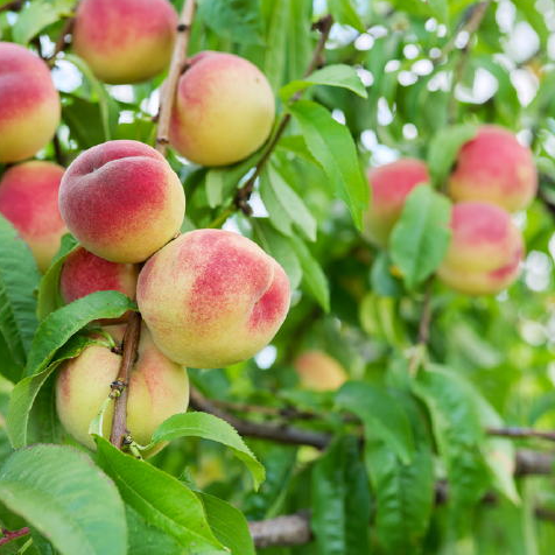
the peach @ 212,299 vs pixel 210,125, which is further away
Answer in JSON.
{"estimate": "pixel 210,125"}

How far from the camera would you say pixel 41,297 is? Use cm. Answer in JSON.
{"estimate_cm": 48.6}

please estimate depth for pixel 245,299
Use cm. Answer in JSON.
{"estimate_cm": 43.2}

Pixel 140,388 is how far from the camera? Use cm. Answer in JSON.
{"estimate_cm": 44.7}

